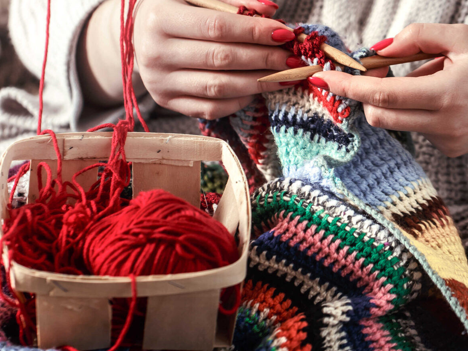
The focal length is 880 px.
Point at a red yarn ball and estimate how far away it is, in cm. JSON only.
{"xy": [156, 239], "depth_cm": 47.1}
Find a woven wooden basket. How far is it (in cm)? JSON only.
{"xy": [163, 294], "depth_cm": 45.2}
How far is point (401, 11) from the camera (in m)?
0.741
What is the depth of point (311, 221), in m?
0.542
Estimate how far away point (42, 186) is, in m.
0.551
